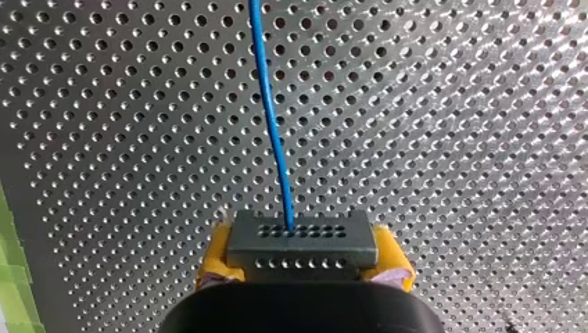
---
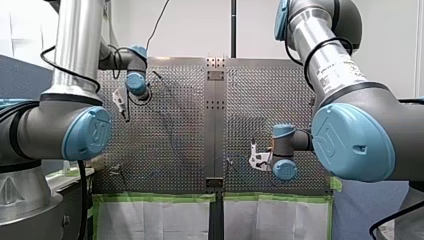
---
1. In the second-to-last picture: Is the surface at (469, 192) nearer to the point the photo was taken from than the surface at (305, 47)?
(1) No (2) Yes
1
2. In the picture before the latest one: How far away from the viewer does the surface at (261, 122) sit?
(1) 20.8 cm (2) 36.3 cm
2
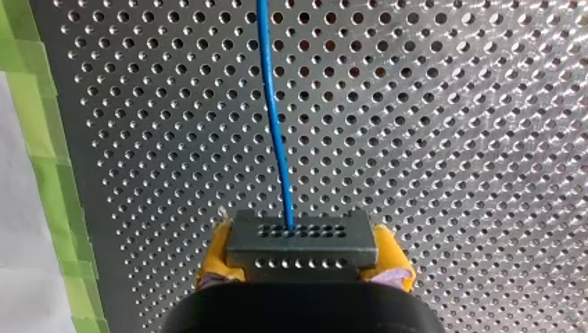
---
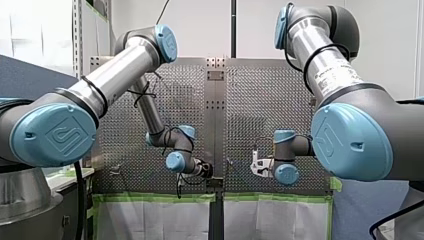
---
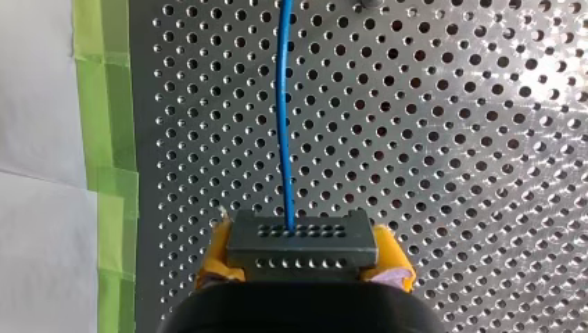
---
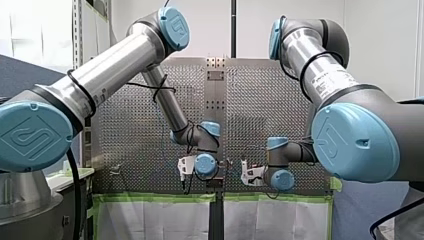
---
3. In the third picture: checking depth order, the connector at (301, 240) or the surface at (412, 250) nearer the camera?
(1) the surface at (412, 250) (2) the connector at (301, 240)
2
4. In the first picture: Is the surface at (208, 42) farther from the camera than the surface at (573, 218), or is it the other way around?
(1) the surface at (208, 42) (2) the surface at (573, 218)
2
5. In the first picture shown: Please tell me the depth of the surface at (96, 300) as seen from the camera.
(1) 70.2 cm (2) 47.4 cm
2
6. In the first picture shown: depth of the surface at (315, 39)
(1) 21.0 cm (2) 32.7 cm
2
